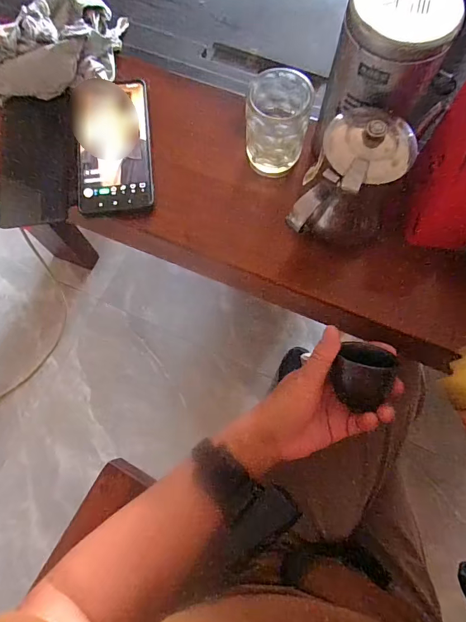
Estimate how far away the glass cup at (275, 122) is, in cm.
38.1
